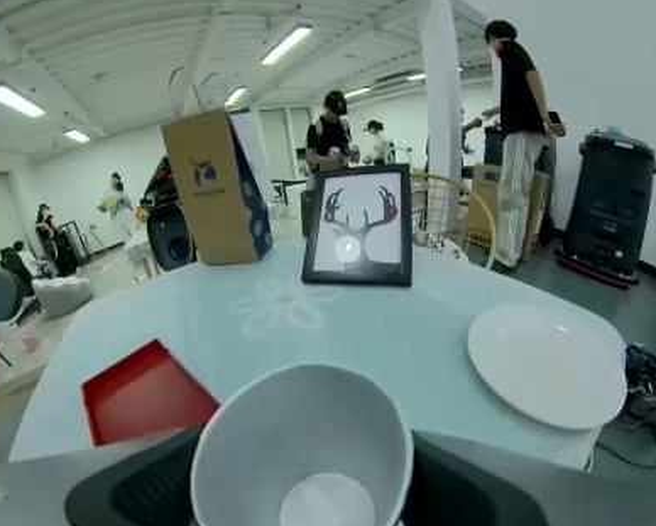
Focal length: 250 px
Estimate how far the spot at (x=274, y=450) lies from the spot at (x=147, y=357) in the physical scene. Use m.
Answer: 0.224 m.
depth of the spot at (x=291, y=520)
Use m.
Answer: 0.081 m.
How far are the spot at (x=420, y=334) and the spot at (x=254, y=327) from each other? Use m.
Answer: 0.178 m.
